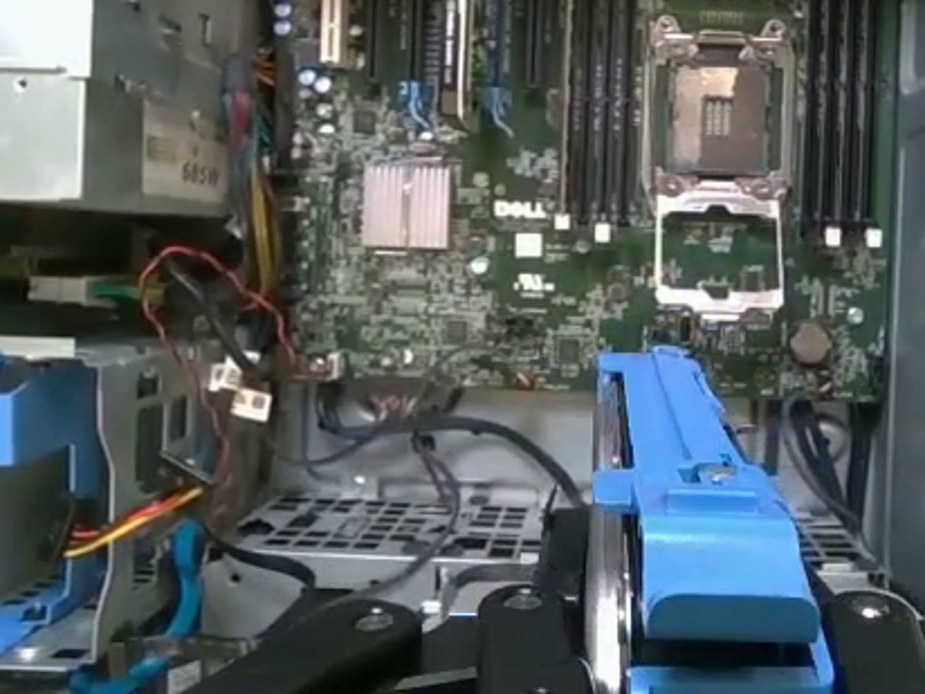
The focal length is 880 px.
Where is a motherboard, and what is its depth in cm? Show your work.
Location: (596, 57)
Edge pixels: (296, 82), (893, 104)
Apparent span = √((893 − 296)² + (104 − 82)²) = 597 px
Actual span ≈ 30.8 cm
Depth = focal length × actual span ÷ apparent span = 880 × 30.8 ÷ 597 = 45.4 cm
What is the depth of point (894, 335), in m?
0.451
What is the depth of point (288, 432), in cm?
47.0
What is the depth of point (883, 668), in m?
0.088
